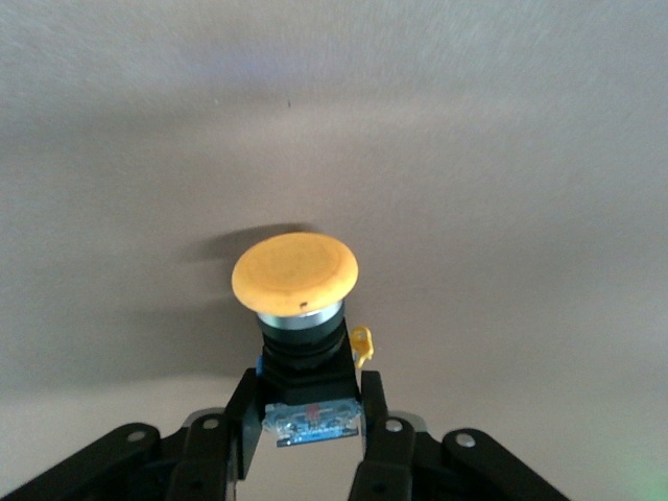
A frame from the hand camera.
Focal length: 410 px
Question: The spot at pixel 356,188 is how far from the camera?
Answer: 0.142 m

Question: camera to the spot at pixel 538,61 distance pls
Answer: 0.130 m

Question: What is the depth value of the button at 294,273?
Answer: 0.121 m

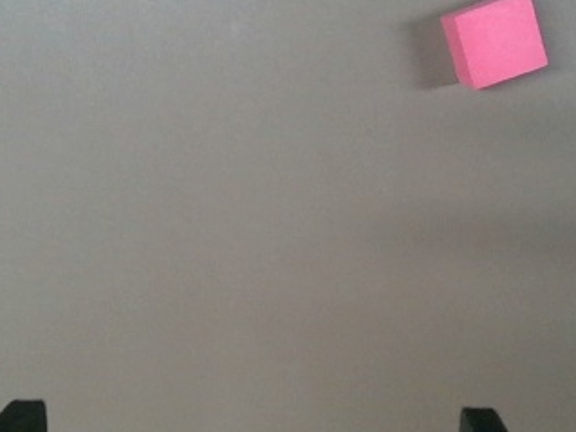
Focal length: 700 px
Question: The spot at pixel 121,42 is how far from the camera?
Answer: 0.598 m

Question: camera to the red cube at 495,38 distance pls
Answer: 0.529 m

Question: What is the depth value of the spot at pixel 49,98?
Answer: 0.614 m

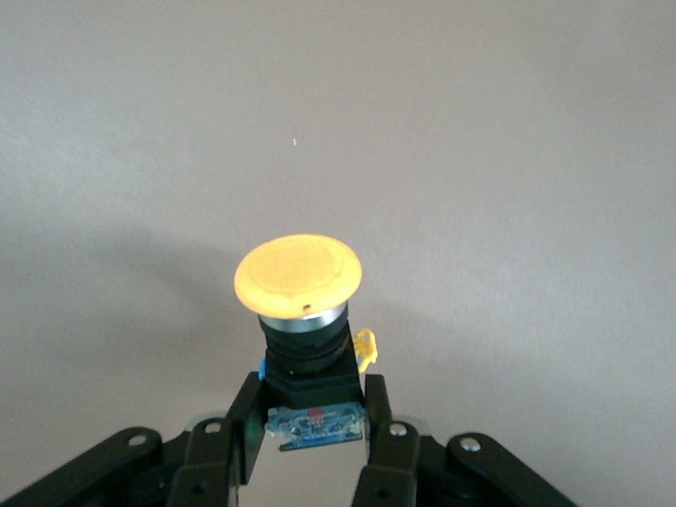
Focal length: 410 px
Question: The round orange cap at 297,275 is how far from the camera?
Answer: 0.122 m

Question: camera to the spot at pixel 334,151 distance pls
Answer: 0.278 m

Question: What is the depth value of the spot at pixel 346,50?
Answer: 0.279 m

